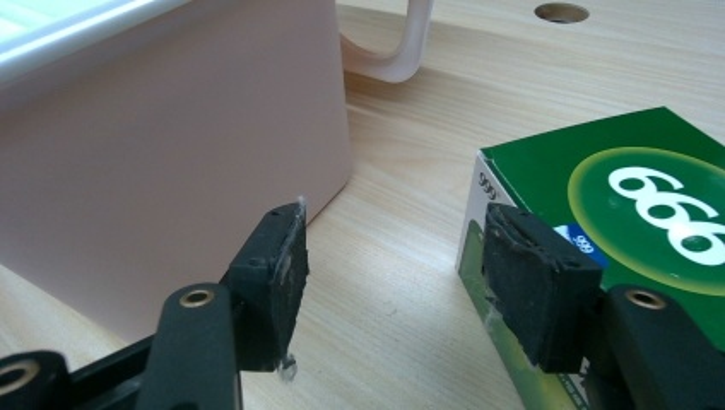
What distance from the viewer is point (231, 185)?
14.6 cm

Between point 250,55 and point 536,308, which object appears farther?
point 250,55

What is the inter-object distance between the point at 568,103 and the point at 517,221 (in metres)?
0.227

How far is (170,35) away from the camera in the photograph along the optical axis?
0.103 meters

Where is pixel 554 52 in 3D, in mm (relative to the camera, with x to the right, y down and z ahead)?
(165, -130, 315)

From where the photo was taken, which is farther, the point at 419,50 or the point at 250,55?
the point at 419,50

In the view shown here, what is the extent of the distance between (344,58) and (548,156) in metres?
0.187

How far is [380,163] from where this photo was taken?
238 mm

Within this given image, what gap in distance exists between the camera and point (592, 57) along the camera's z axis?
12.01 inches

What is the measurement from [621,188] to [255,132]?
12.7 centimetres

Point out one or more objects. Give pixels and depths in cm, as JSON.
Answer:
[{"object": "green carton", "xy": [616, 183], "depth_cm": 11.3}, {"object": "box", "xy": [171, 146], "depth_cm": 11.8}]

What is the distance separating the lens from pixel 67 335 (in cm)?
17.5

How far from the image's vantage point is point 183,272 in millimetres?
144

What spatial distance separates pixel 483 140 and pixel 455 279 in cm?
10.7

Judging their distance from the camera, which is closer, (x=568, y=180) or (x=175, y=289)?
(x=568, y=180)

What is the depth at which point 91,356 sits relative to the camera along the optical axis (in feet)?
0.551

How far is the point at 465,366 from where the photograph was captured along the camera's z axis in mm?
153

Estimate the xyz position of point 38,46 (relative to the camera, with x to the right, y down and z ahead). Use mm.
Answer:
(-70, -34, 81)
